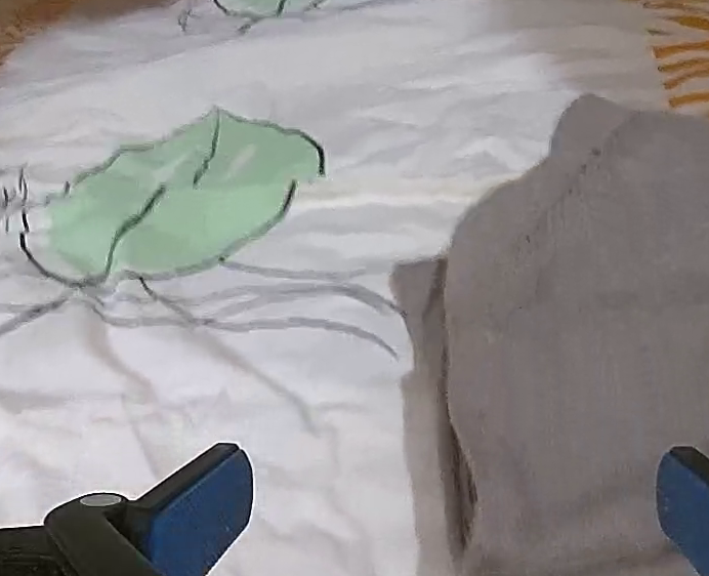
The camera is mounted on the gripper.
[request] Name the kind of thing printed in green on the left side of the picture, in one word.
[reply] Leaf
[request] Tell me how far into the scene the point at (363, 92) sits, measured from the camera. Report lengths in m. Format: JSON
[reply] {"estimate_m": 0.633}
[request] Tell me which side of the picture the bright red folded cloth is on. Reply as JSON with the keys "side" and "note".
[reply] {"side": "right", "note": "The folded cloth is grey, not bright red."}
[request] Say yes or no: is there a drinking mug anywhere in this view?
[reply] No, there's no mug.
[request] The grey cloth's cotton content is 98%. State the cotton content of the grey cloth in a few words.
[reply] 98% cotton
